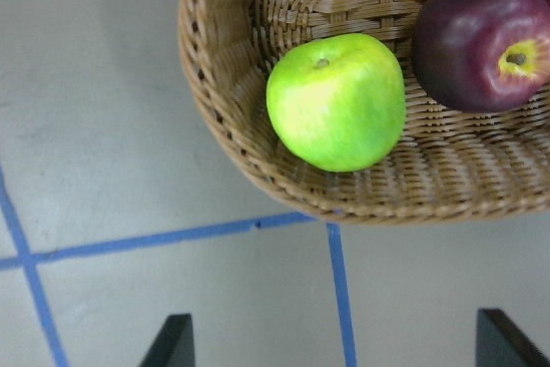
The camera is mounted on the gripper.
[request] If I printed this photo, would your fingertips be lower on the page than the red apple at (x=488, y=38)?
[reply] Yes.
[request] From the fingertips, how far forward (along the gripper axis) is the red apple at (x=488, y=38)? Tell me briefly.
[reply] 9.8 centimeters ahead.
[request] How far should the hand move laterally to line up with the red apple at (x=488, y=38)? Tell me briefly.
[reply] For the red apple at (x=488, y=38): 8.8 centimeters to the right.
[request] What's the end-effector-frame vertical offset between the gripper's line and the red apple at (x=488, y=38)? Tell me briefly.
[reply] You need 10.8 centimeters up.
